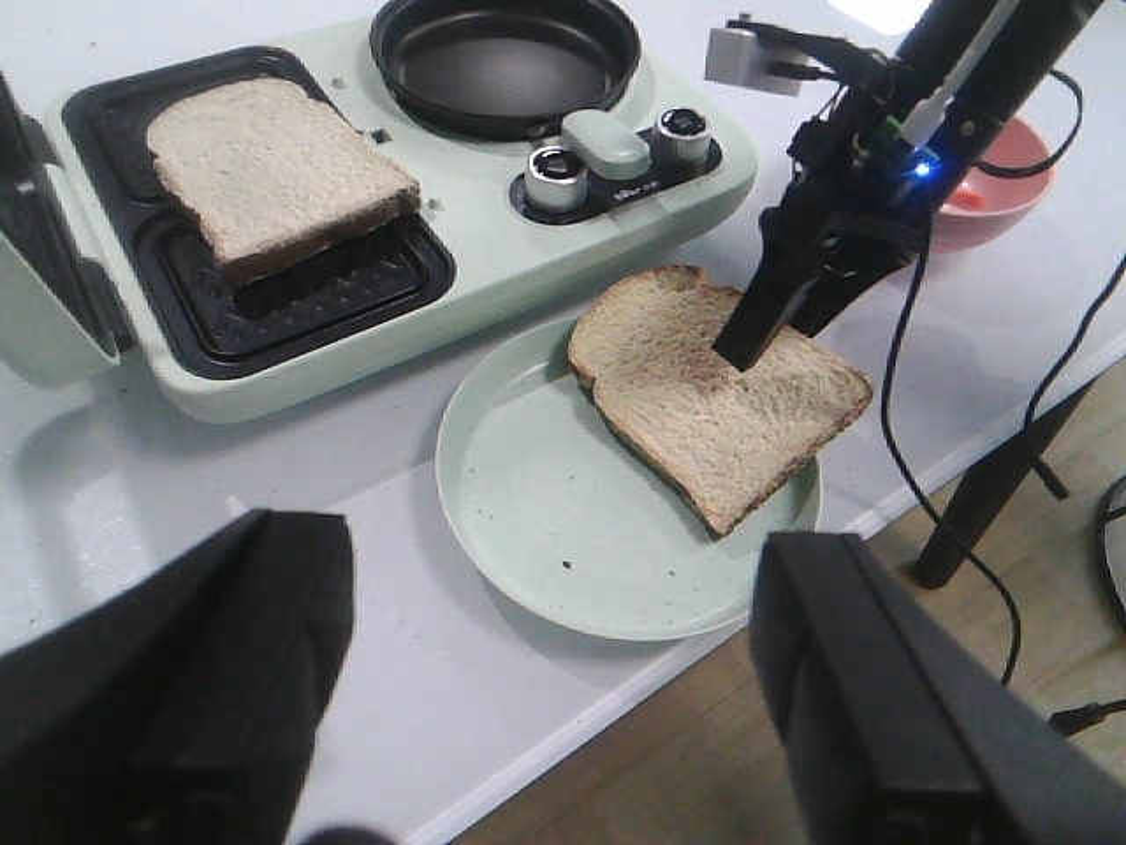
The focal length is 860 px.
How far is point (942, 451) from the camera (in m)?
0.459
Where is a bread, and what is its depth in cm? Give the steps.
Position in the image: (725, 432)
Edges: (622, 282), (799, 465)
Size in the image = √((799 − 622)² + (465 − 282)²) = 255 px
Real size ≈ 13.6 cm
Depth = focal length × real size ÷ size in the image = 860 × 13.6 ÷ 255 = 45.9 cm
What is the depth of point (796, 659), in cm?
9.6
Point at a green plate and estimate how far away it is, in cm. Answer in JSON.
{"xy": [560, 518], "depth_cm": 41.3}
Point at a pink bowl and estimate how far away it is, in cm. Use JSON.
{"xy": [968, 227], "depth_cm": 49.7}
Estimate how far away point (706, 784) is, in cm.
110.7
